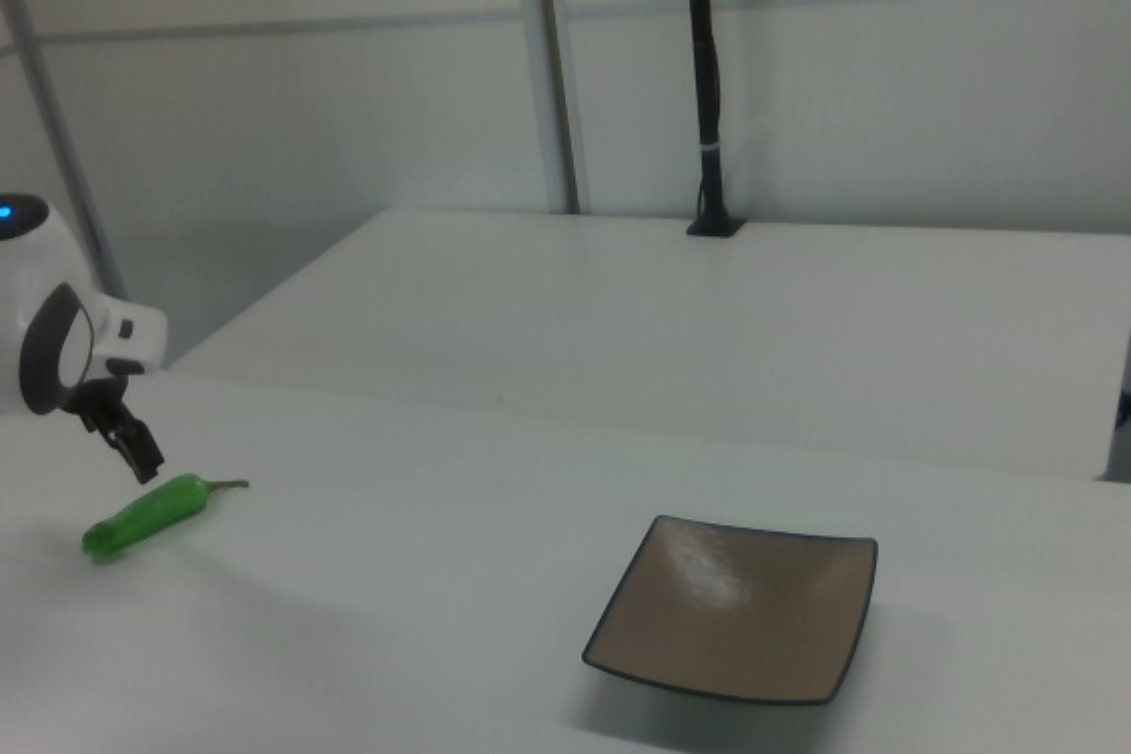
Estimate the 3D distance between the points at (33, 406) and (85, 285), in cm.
12.8
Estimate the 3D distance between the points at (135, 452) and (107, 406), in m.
0.05
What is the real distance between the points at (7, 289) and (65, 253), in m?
0.06
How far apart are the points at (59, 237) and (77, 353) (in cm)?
9.7
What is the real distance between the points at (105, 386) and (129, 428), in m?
0.05
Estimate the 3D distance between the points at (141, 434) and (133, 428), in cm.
1.0
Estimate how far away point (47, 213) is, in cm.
100.8
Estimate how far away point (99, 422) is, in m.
1.21
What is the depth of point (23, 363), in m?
0.97
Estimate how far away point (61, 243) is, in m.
1.02
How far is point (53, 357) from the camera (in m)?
0.99
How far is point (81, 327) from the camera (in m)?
1.02
